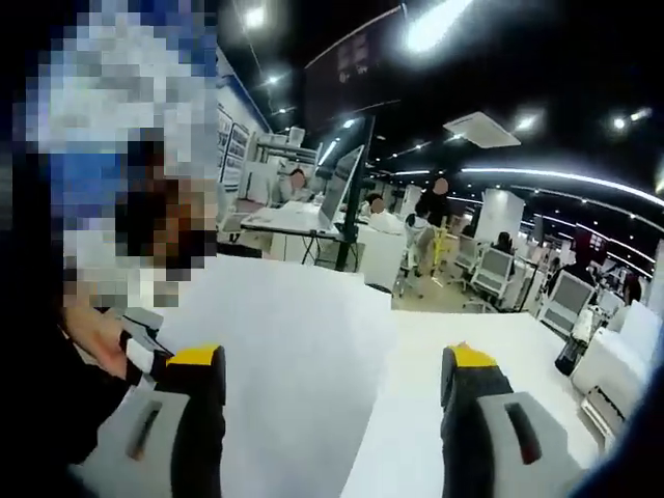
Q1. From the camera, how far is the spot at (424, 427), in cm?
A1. Depth: 19.8 cm.

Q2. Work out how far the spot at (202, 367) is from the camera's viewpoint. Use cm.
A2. I'd say 7.1 cm.

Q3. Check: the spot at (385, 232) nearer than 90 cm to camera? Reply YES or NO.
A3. NO

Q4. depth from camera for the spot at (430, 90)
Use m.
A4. I'd estimate 2.059 m.

